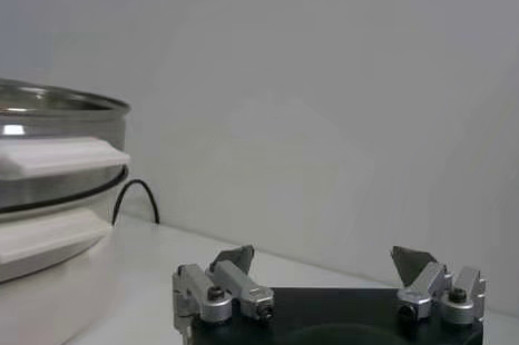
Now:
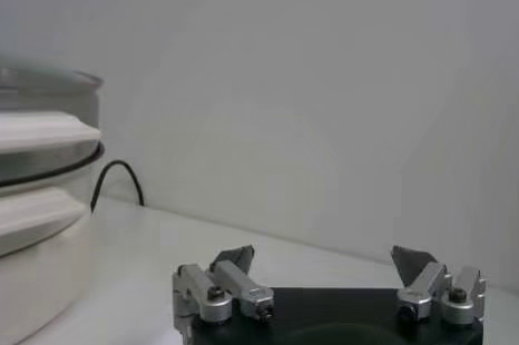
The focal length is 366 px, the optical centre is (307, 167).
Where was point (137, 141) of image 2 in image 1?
[155, 161]
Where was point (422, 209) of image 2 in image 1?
[435, 234]
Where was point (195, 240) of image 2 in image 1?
[209, 260]
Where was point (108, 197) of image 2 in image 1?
[125, 215]
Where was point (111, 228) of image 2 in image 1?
[128, 246]
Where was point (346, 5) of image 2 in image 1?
[362, 34]
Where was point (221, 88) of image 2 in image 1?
[238, 111]
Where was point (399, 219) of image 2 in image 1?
[411, 243]
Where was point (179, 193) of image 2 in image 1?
[194, 212]
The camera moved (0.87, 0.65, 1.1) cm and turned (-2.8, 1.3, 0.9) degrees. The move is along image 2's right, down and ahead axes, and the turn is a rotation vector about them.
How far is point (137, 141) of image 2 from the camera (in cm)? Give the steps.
Same point in image 1: (155, 161)
Lens distortion: small
With the camera's turn undone = (155, 161) rotated by (2.8, -1.3, -0.9) degrees = (145, 145)
Disparity in x = 145 - 137 = 8 px, too small to triangulate
Depth ≈ 61.1 cm
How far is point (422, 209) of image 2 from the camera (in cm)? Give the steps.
Same point in image 1: (435, 234)
Lens distortion: small
With the camera's turn undone = (435, 234) rotated by (2.8, -1.3, -0.9) degrees = (426, 213)
Disparity in x = 426 - 422 = 4 px, too small to triangulate
Depth ≈ 51.3 cm
